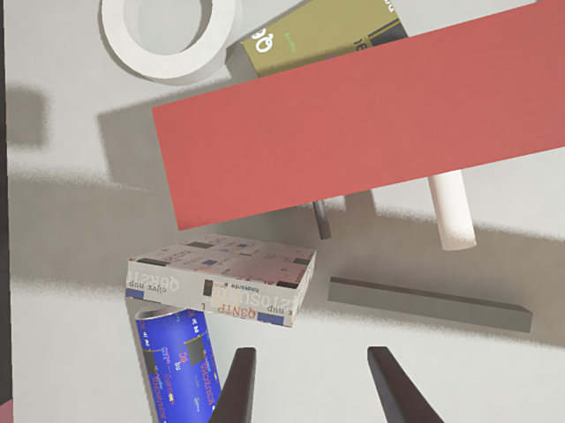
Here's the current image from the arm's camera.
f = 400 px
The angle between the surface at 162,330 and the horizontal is 10 deg.
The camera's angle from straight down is 9 deg.
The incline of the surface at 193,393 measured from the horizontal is 36 deg.
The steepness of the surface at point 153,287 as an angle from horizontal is 0 deg.
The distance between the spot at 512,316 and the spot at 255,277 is 206mm.
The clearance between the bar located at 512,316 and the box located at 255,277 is 15mm.
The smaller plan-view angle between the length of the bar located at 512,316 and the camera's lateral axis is 7 deg.
